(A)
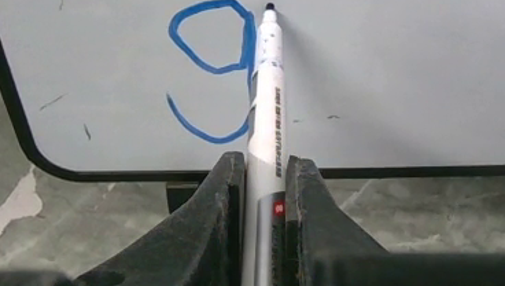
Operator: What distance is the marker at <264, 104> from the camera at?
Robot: It's roughly 158 mm from the lens.
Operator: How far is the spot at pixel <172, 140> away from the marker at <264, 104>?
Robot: Best guess: 84 mm.
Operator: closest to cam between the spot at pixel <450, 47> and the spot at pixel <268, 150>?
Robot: The closer one is the spot at pixel <268, 150>.
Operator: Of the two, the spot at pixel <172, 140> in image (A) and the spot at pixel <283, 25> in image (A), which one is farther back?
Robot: The spot at pixel <172, 140> in image (A) sits farther back.
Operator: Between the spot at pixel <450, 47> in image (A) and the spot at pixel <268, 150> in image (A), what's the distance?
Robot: About 92 mm.
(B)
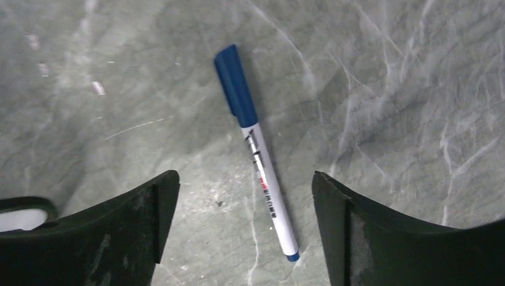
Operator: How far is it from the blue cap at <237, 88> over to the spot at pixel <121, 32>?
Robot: I get 67 mm.
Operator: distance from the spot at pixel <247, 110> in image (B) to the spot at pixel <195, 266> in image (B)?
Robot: Roughly 131 mm in a straight line.
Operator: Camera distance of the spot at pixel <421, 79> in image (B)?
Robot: 134 mm from the camera.
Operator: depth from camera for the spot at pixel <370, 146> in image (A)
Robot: It's 234 mm away.
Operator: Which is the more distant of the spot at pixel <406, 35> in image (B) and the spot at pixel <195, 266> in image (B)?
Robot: The spot at pixel <195, 266> in image (B) lies farther out.
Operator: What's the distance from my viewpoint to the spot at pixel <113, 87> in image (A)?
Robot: Approximately 218 mm.
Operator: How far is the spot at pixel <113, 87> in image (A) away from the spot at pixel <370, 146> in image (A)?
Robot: Roughly 101 mm in a straight line.
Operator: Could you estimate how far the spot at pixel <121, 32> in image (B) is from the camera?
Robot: About 139 mm from the camera.
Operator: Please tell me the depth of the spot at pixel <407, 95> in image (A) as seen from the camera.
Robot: Estimated at 216 mm.
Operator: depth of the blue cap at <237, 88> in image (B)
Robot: Around 136 mm.
